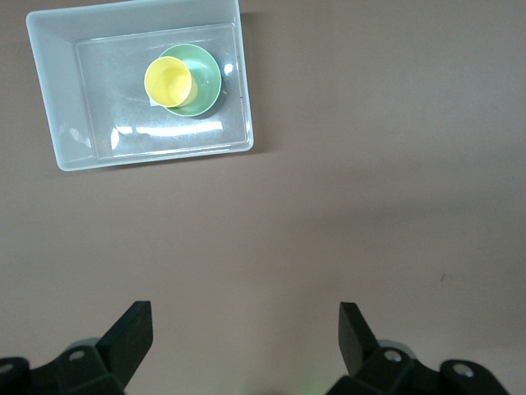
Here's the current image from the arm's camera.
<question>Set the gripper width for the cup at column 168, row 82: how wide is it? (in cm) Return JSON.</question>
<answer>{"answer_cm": 7.7}</answer>
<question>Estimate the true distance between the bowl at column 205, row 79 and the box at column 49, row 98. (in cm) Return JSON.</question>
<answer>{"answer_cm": 25.6}</answer>
